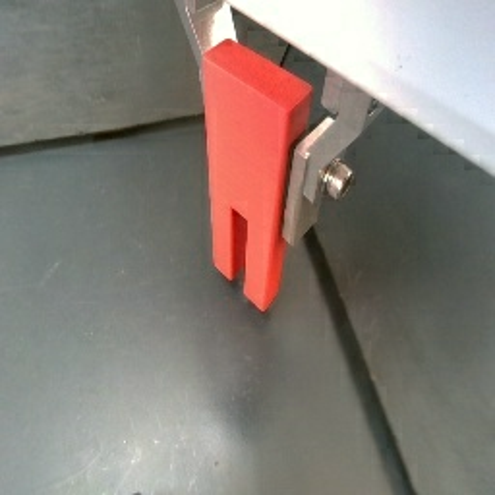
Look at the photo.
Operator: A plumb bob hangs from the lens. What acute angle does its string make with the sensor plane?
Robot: 55°
